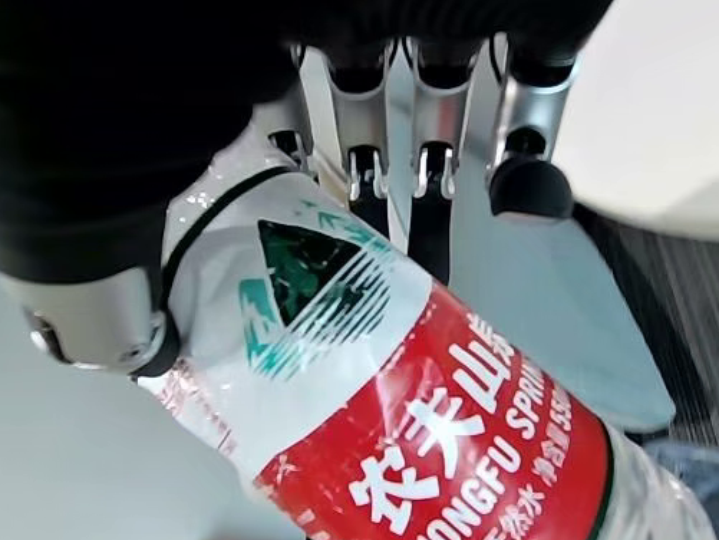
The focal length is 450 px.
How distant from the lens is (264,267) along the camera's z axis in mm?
83

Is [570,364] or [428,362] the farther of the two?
[570,364]

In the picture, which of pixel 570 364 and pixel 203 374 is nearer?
pixel 203 374

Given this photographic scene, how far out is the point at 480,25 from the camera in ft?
0.200

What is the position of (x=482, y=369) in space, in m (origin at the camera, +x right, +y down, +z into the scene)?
(0.023, 0.018, 0.082)

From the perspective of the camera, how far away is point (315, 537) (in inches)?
3.27

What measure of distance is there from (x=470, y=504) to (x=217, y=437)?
1.85 inches

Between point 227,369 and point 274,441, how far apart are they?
0.050 feet

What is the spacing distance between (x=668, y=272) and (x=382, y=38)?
0.856 metres

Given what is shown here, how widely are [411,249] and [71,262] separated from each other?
112mm

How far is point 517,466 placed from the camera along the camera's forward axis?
77 mm

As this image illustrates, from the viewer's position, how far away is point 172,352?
0.270 feet

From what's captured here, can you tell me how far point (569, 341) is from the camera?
537 mm

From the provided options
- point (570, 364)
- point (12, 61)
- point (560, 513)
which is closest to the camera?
point (12, 61)

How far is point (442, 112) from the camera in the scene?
0.126 metres

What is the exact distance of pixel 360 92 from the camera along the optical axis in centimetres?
12.4

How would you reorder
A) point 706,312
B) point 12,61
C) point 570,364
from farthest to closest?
point 706,312, point 570,364, point 12,61

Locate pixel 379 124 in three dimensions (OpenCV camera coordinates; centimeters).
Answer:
(0.6, -4.4, 13.7)

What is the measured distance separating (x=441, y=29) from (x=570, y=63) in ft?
0.181

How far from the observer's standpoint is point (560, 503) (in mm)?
76

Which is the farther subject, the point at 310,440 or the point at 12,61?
the point at 310,440

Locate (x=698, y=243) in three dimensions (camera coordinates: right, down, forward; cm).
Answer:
(53.7, -4.2, 72.6)
